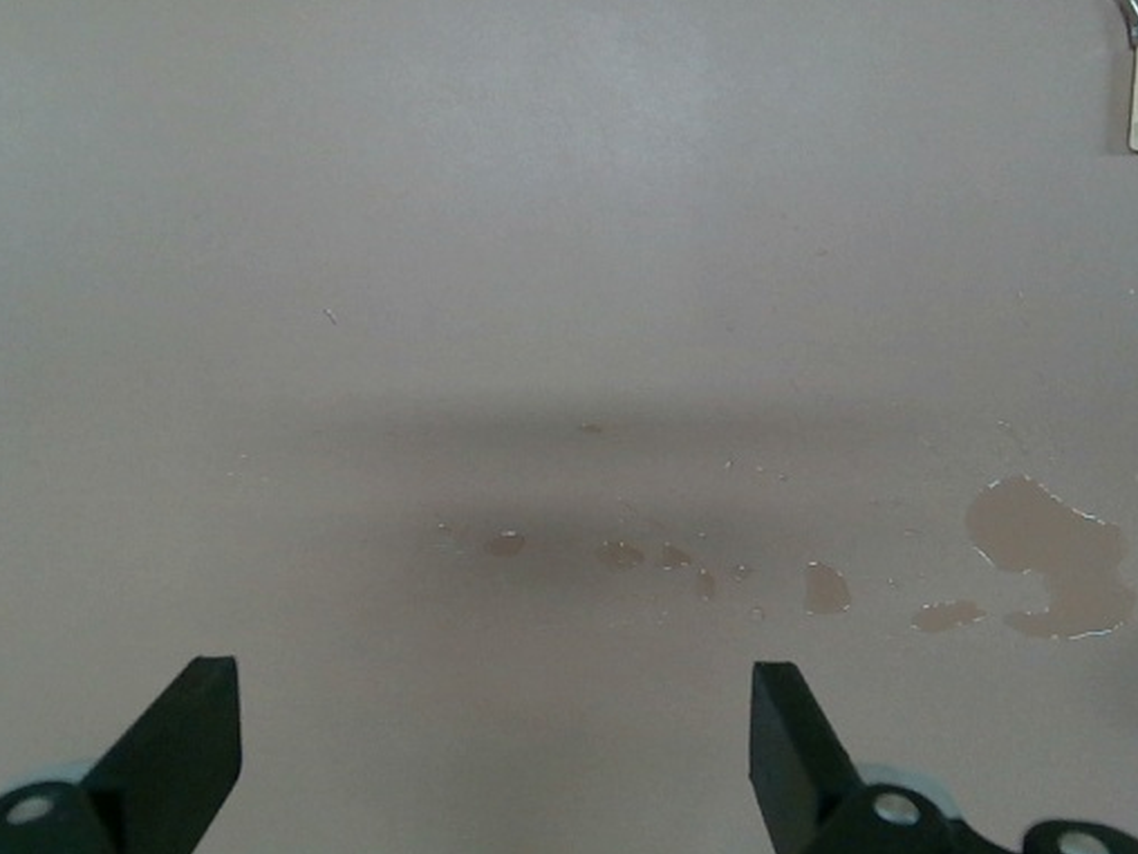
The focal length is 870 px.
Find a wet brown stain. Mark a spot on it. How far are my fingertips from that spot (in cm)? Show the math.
Where the fingertips would meet: at (499, 681), depth ≈ 16.4 cm
Wet brown stain: at (1027, 532), depth ≈ 54.6 cm
Ahead = object depth − fingertip depth = 54.6 − 16.4 = 38.2 cm
Right of the fingertips ≈ 31.0 cm
Down from the fingertips ≈ 5.2 cm
Distance = √(ahead² + right² + down²) = √(38.2² + 31.0² + 5.2²) = 49.5 cm
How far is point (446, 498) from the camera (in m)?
0.566
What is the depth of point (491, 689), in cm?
58.3
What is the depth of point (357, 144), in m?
0.536
